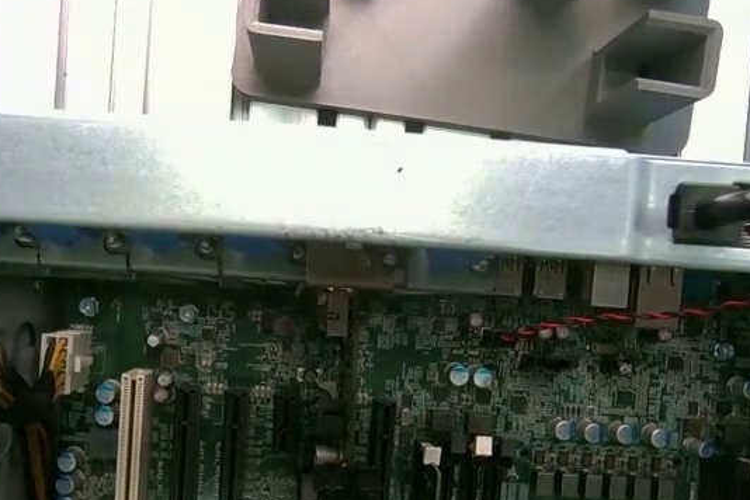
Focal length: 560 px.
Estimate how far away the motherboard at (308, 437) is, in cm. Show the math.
Actual size ~ 29.4 cm
Opposite edges: (60, 433), (749, 446)
Apparent size = sqrt((749 - 60)**2 + (446 - 433)**2) = 689 px
Depth = focal length * actual size / apparent size = 560 * 29.4 / 689 = 23.9 cm
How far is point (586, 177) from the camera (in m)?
0.083
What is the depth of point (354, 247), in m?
0.123
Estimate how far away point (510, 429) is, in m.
0.234
